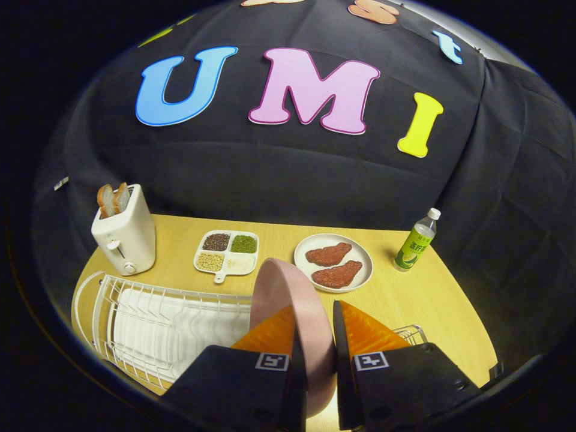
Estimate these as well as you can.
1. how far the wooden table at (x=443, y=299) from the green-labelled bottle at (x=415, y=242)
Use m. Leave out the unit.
0.213
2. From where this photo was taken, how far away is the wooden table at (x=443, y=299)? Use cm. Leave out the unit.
34.8
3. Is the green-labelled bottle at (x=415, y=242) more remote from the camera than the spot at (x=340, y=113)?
No
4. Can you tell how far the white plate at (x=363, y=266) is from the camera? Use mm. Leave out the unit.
438
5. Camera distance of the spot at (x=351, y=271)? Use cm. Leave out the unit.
41.4
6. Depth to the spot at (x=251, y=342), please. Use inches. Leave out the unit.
3.2
